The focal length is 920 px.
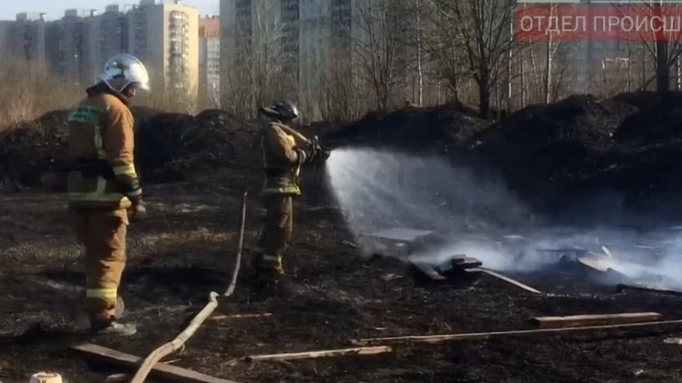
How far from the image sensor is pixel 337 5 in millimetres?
41992

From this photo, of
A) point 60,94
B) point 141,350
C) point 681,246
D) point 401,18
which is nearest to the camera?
point 141,350

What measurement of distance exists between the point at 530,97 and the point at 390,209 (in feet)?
40.8

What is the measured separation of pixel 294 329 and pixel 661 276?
4.32m

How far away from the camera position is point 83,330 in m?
6.59

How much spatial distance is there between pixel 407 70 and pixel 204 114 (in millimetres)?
8792

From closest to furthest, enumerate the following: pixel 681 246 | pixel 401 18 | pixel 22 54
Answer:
1. pixel 681 246
2. pixel 401 18
3. pixel 22 54

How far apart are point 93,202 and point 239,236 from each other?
2505 mm

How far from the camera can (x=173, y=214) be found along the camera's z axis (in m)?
14.5

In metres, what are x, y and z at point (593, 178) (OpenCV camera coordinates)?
(4.33, -0.22, 15.73)

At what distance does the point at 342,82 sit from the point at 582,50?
1329 centimetres

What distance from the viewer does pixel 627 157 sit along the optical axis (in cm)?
1610

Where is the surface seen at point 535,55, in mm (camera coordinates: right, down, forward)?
(6130, -4281, 28850)

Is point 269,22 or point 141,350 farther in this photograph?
point 269,22

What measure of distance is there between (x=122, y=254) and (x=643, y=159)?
11.5 meters

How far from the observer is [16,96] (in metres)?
31.6

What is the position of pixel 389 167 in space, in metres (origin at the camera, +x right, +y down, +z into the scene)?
(0.97, -0.47, 18.38)

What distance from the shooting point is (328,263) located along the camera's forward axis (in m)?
9.92

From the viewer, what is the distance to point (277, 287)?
8.34 metres

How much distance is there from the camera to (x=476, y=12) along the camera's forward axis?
22532mm

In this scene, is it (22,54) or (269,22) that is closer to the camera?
(269,22)

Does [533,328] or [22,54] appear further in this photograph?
[22,54]

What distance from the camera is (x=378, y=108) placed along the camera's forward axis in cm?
2792
